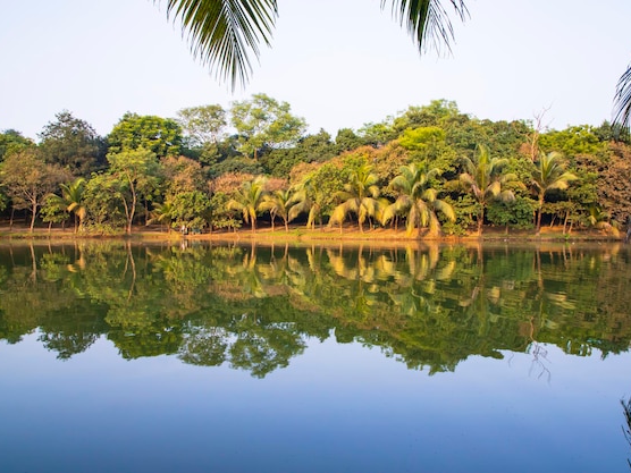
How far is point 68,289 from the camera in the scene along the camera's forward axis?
1166cm

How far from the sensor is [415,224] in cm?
2786

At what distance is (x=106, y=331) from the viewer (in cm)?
788

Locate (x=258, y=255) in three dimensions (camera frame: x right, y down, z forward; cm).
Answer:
(-216, 73, 2042)

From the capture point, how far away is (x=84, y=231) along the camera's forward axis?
102 ft

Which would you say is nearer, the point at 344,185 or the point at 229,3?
the point at 229,3

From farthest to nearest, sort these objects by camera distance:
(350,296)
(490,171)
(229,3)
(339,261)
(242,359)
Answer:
(490,171), (339,261), (350,296), (242,359), (229,3)

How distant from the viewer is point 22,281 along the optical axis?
12898 millimetres

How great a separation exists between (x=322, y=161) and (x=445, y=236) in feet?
35.4

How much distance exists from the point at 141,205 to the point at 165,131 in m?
7.96

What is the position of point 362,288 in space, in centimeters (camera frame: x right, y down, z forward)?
(102, 114, 1180)

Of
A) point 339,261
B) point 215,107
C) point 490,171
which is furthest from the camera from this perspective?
point 215,107

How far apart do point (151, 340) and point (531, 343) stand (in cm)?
513

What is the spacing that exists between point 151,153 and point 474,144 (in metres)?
18.4

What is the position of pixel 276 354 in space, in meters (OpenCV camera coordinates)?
(-0.49, 1.49, 6.83)

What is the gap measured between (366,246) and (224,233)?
34.8 ft

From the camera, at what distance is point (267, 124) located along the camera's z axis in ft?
137

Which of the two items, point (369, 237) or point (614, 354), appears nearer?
point (614, 354)

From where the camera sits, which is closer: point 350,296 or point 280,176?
point 350,296

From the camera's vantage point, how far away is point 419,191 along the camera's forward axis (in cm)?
2722

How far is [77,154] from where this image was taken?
3456 cm

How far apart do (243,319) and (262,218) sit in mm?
27234

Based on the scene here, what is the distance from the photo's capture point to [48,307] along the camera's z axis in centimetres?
963
